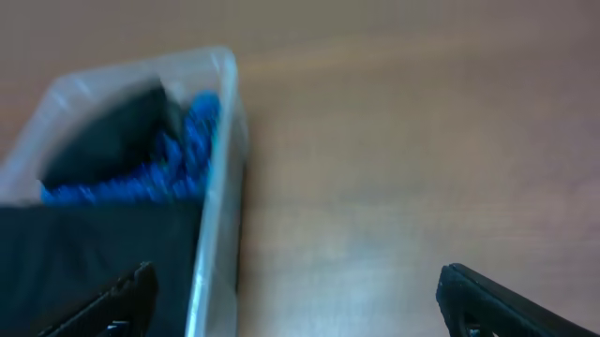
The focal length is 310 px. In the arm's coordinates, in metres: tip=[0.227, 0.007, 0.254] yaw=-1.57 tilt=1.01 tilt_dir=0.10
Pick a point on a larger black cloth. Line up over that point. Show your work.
Larger black cloth: pixel (69, 246)
Where the gripper would land: below the image
Error right in the image: about -0.237 m
Error up in the image: about 0.066 m
Image right, in the arm's axes = (cos(yaw), sin(yaw)) = (cos(-1.57), sin(-1.57)) = (0.001, -1.000)
Image up, in the arm's axes = (-sin(yaw), cos(yaw)) = (1.000, 0.001)
Move = error right * image right + error up * image up = -0.237 * (0.001, -1.000) + 0.066 * (1.000, 0.001) = (0.066, 0.237) m
New position = tip + move = (0.227, 0.007) + (0.066, 0.237) = (0.293, 0.244) m
Length of the move = sqrt(0.066^2 + 0.237^2) = 0.246 m
Lined up to begin with (within 0.02 m)? 0.246 >= 0.02, so no
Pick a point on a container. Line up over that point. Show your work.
Container: pixel (201, 69)
Where the gripper would land: below the image
Error right in the image: about -0.171 m
Error up in the image: about 0.334 m
Image right, in the arm's axes = (cos(yaw), sin(yaw)) = (cos(-1.57), sin(-1.57)) = (0.001, -1.000)
Image up, in the arm's axes = (-sin(yaw), cos(yaw)) = (1.000, 0.001)
Move = error right * image right + error up * image up = -0.171 * (0.001, -1.000) + 0.334 * (1.000, 0.001) = (0.334, 0.171) m
New position = tip + move = (0.227, 0.007) + (0.334, 0.171) = (0.561, 0.178) m
Length of the move = sqrt(0.334^2 + 0.171^2) = 0.375 m
Lined up to begin with (within 0.02 m)? 0.375 >= 0.02, so no
